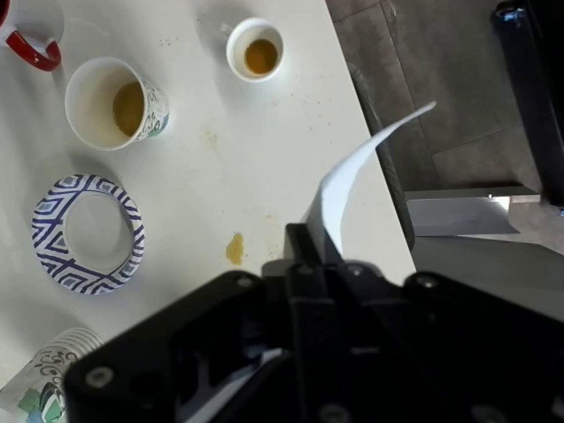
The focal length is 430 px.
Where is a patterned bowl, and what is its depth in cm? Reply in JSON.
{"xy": [87, 234], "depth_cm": 56.1}
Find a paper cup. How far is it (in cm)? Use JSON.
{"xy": [114, 106], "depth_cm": 49.8}
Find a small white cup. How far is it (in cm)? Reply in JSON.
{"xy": [255, 50], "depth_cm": 48.0}
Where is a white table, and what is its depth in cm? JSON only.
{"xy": [198, 194], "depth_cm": 52.8}
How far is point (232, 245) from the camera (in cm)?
53.1
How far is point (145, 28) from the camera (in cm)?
50.6
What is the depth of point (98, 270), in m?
0.560
